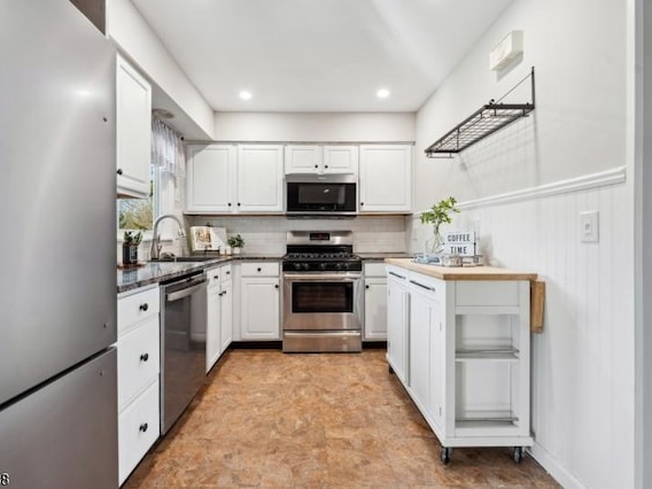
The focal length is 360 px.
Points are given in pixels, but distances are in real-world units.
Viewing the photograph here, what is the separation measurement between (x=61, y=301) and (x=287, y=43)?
2.33 m

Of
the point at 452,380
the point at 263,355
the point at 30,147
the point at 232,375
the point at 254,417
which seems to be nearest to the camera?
the point at 30,147

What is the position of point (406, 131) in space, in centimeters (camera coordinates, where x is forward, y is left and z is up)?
(397, -89, 125)

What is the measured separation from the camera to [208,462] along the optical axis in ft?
5.87

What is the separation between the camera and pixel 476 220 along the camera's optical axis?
246cm

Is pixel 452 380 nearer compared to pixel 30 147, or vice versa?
pixel 30 147

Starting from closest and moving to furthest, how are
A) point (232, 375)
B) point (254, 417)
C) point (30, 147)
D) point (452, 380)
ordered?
1. point (30, 147)
2. point (452, 380)
3. point (254, 417)
4. point (232, 375)

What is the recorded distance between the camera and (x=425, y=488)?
1.63m

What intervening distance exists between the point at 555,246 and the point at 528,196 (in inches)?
12.6

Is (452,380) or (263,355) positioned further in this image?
(263,355)

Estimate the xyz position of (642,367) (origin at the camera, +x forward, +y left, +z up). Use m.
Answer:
(1.28, -1.10, -0.43)

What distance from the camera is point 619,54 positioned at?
1366 millimetres

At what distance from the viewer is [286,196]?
391 centimetres

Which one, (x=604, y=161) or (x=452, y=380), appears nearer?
(x=604, y=161)

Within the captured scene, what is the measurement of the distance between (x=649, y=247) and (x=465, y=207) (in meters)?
1.39

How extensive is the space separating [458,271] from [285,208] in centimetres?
244

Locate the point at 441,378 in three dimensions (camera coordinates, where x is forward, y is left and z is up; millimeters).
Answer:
(1826, -582, -677)

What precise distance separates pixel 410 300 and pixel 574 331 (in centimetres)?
95

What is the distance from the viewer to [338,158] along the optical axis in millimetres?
3952

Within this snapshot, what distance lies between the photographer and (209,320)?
2.88m

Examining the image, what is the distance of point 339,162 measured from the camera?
13.0 feet

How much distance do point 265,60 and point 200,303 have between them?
75.3 inches

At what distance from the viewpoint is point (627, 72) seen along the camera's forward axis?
1.32 m
